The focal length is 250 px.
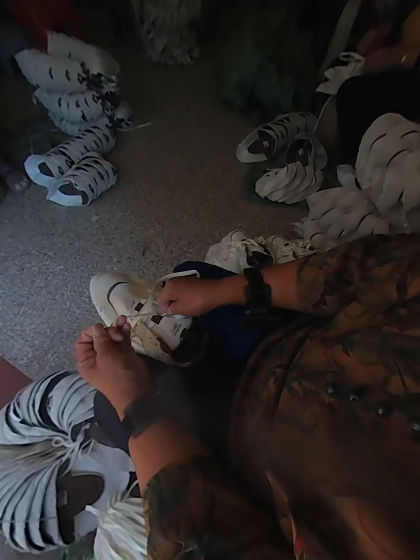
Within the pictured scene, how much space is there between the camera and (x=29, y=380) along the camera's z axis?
0.80 metres

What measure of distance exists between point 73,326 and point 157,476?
0.77 metres

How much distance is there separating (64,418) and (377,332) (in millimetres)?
731

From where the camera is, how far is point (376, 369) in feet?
0.70

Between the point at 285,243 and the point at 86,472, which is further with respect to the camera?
the point at 285,243

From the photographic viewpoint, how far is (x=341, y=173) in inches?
34.55

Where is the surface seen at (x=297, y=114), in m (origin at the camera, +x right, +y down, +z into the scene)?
(0.475, -0.895, 1.337)

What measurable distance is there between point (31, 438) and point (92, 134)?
137.8cm

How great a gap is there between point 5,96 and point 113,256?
1.19m

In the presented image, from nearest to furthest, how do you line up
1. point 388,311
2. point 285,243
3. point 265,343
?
point 388,311 < point 265,343 < point 285,243

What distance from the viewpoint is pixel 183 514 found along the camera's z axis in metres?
0.23

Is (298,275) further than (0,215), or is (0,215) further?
(0,215)

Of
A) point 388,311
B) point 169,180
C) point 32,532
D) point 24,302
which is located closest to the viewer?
point 388,311

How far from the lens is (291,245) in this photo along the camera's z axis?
0.79 meters

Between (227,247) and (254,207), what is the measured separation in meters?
0.43

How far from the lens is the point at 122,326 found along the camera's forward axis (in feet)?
1.24

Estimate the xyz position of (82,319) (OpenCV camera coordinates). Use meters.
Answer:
(-0.467, 0.145, 0.906)

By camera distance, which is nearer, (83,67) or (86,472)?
(86,472)

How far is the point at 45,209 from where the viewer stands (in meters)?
1.21

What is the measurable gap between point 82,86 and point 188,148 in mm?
604

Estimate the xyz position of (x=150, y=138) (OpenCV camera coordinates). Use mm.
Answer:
(-368, -871, 1525)

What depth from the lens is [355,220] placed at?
70.5cm

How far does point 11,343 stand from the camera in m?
0.86
